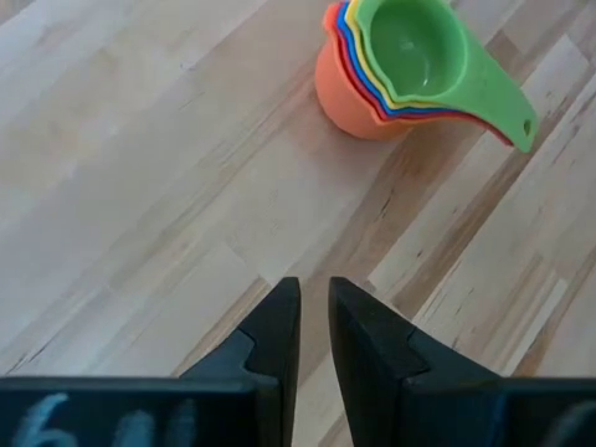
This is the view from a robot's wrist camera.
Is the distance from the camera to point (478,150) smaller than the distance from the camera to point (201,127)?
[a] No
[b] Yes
[a] No

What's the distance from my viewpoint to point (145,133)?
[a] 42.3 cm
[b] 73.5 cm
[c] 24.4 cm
[c] 24.4 cm

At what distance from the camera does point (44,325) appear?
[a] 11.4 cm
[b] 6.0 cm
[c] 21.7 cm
[c] 21.7 cm

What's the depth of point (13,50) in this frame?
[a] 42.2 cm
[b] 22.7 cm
[b] 22.7 cm

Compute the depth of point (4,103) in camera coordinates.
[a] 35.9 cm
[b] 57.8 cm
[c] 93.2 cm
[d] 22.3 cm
[d] 22.3 cm

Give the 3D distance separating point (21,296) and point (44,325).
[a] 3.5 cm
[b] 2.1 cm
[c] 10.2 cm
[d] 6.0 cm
[b] 2.1 cm

